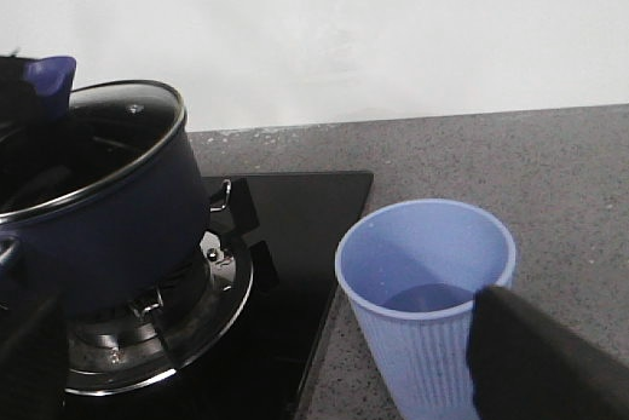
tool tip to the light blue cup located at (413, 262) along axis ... 18.0 cm
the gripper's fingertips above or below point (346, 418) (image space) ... Above
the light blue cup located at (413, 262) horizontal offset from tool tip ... Right 7.6 cm
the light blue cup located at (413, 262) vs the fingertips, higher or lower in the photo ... Higher
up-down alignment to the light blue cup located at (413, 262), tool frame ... Down 8.6 cm
